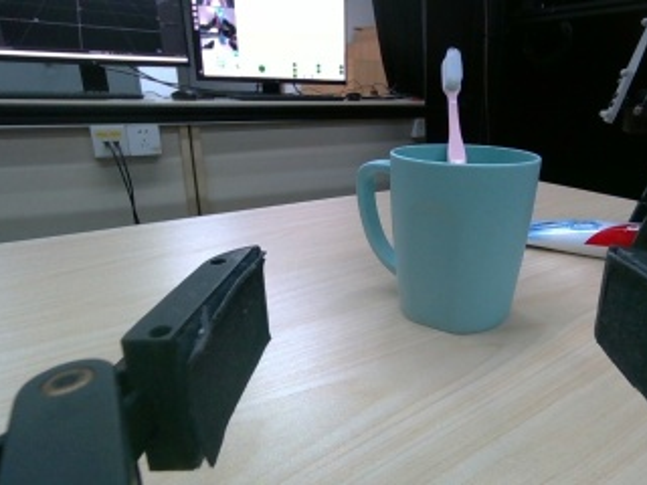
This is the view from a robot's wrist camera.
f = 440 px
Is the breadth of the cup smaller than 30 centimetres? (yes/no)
Yes.
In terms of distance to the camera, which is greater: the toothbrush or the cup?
The toothbrush.
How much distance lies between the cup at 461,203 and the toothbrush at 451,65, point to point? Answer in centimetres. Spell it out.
Twelve centimetres.
